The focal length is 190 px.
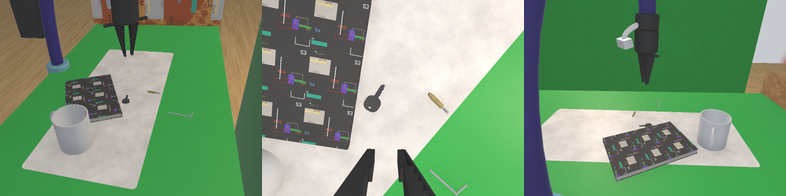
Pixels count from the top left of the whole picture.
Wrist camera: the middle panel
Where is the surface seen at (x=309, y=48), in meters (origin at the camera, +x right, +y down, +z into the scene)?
(-0.109, -0.065, 0.242)

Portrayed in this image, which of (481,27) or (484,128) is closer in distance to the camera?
(481,27)

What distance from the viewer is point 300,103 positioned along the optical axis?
25.7cm

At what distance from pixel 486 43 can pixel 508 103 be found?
0.098 metres

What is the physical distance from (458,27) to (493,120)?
0.151 meters

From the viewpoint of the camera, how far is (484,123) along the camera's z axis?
0.950ft

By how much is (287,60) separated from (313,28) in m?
0.054

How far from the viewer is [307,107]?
0.258m

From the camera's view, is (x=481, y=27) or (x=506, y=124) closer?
(x=481, y=27)

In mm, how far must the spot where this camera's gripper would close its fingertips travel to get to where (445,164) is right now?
208

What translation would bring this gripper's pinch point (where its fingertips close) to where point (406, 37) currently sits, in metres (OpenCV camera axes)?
(0.024, -0.123, 0.132)

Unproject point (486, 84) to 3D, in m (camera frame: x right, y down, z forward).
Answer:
(0.139, -0.019, 0.277)

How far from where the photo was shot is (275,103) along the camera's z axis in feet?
0.838

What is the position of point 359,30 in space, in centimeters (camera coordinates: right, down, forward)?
(-4.4, -8.7, 24.0)

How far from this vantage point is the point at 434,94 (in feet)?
0.907

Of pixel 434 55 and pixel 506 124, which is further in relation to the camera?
pixel 506 124

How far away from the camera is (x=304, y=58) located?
0.803 feet

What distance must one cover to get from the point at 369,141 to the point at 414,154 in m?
0.076

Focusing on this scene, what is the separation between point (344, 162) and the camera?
294 mm

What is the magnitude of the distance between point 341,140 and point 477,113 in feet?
0.684

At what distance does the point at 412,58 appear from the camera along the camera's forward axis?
0.868 ft

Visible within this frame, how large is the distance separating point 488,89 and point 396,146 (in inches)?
6.42

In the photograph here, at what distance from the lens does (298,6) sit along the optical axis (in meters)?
0.232

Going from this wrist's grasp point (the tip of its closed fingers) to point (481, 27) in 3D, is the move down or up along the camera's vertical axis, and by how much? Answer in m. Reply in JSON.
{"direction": "up", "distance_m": 0.137}
